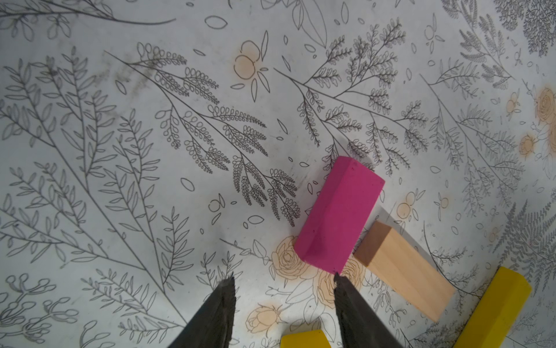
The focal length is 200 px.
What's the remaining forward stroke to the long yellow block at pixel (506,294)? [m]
~0.050 m
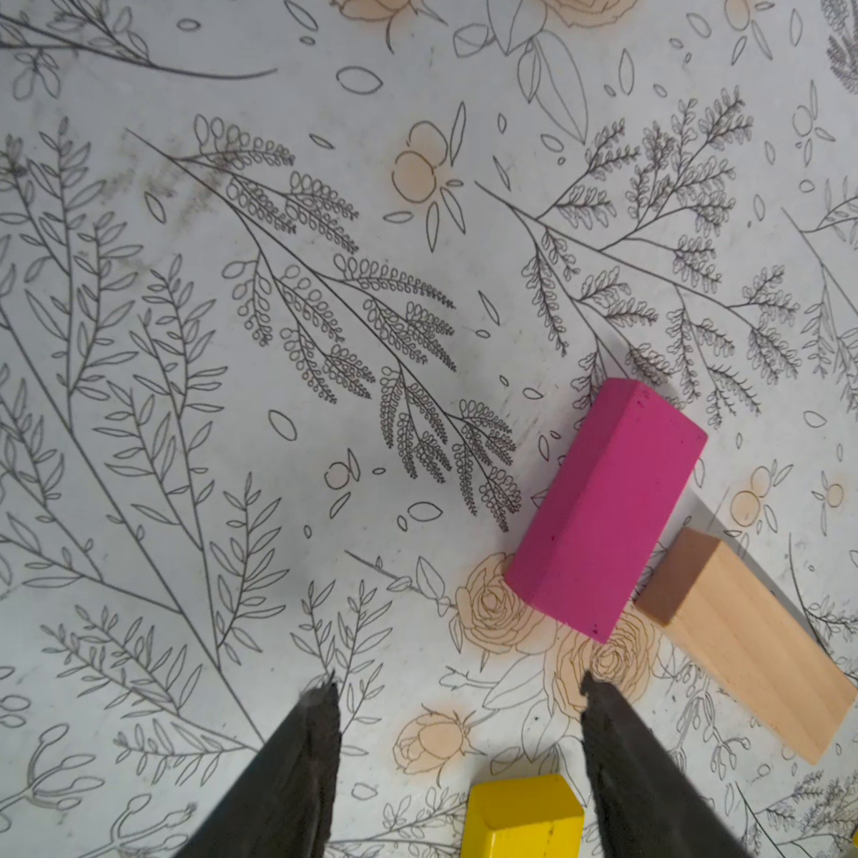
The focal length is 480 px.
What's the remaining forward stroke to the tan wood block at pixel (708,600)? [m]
~0.041 m
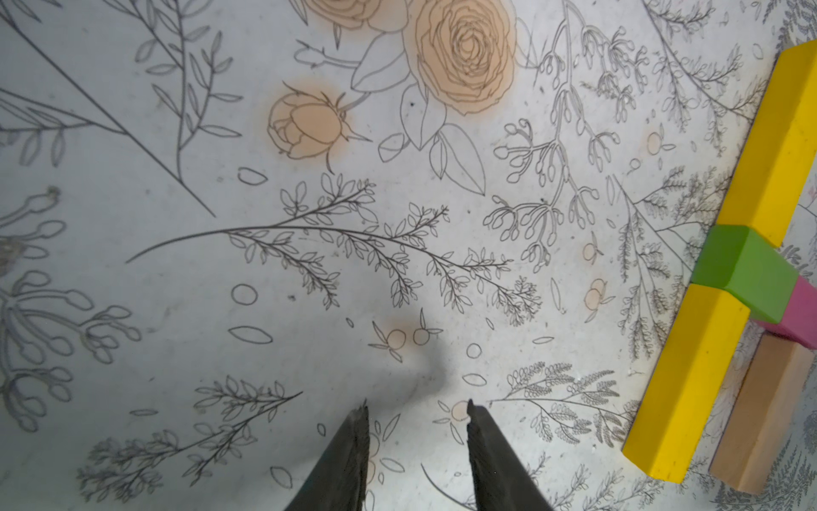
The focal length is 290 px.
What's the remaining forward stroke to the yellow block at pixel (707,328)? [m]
~0.044 m
